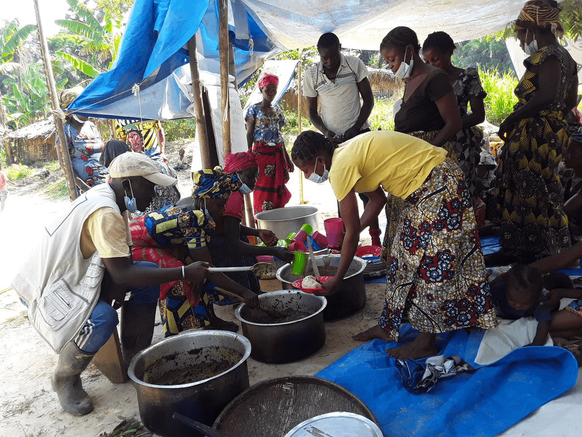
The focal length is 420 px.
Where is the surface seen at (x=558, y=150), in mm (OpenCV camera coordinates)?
(1957, -498, 3094)

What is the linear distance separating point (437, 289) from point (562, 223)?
5.59 ft

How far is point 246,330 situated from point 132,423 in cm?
77

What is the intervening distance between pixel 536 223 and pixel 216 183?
242cm

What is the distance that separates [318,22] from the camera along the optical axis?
3861 mm

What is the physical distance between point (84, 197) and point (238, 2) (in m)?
2.64

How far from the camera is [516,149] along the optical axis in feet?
10.6

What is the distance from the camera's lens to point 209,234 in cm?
273

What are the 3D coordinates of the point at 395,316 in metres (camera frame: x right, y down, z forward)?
(0.56, 0.52, 2.27)

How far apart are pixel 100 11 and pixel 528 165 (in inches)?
1161

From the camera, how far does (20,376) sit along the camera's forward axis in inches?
106

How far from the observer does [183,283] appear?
2705 millimetres

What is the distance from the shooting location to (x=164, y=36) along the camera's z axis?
3.20 metres

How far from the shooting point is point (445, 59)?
11.0 ft

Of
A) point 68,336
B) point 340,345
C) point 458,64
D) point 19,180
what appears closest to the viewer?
point 68,336

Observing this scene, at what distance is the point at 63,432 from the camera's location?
2133 mm

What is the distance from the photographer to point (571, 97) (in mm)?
3332

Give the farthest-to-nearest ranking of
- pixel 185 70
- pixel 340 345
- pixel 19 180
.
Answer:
pixel 19 180 → pixel 185 70 → pixel 340 345

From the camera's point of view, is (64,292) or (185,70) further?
(185,70)

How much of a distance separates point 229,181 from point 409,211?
1137 millimetres

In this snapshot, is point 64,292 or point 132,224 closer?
point 64,292

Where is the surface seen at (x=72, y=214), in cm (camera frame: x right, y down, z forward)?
(-111, -2, 214)

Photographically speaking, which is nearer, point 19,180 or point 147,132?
point 147,132
